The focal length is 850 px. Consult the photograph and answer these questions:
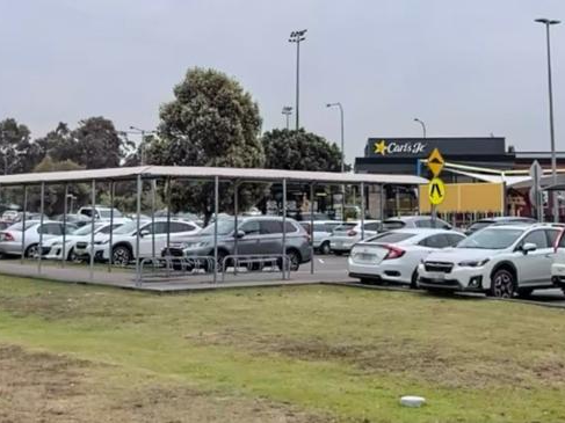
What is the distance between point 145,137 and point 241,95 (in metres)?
16.8

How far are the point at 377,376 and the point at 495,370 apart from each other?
4.60 feet

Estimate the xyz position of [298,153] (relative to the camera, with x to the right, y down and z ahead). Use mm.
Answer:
(1172, -4190, 61572)

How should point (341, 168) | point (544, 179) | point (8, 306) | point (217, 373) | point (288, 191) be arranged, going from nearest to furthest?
point (217, 373)
point (8, 306)
point (288, 191)
point (544, 179)
point (341, 168)

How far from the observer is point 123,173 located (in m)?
18.9

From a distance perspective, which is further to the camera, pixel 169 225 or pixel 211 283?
pixel 169 225

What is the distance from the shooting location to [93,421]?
6.95 metres

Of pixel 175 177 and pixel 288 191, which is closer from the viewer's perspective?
pixel 175 177

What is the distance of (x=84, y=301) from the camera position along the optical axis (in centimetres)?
1669

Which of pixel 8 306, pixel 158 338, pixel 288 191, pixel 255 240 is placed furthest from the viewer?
pixel 288 191

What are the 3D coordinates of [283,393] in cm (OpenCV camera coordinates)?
(1, 172, 806)

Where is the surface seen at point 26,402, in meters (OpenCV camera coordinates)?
(-2.30, 1.72, 7.64)

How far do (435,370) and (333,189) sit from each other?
30.5 metres

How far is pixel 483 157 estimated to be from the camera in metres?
71.4

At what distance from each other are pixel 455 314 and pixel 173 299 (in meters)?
5.68

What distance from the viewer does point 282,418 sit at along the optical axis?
6985mm

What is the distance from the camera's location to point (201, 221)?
3595 cm

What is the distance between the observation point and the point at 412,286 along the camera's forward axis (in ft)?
64.1

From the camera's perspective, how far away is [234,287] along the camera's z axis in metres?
19.3

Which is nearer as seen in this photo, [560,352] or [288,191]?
[560,352]

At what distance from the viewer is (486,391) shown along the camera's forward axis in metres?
8.34

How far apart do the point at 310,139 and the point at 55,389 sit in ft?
180

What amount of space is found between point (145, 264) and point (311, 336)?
14870 millimetres
